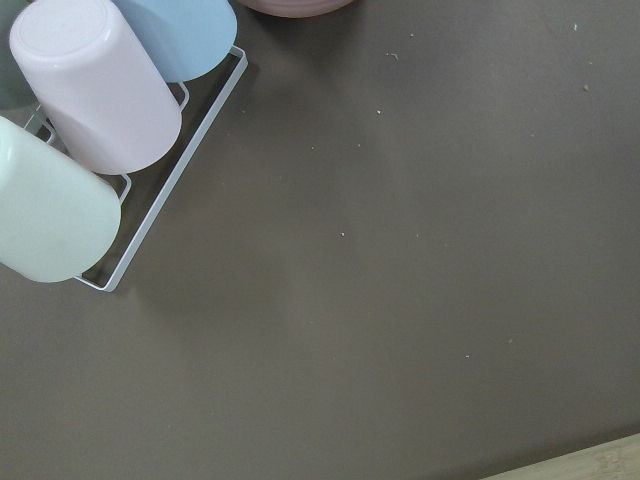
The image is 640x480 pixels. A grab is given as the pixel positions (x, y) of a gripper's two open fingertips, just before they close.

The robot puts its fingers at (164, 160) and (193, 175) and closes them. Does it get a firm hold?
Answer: Yes

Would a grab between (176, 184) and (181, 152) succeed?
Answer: No

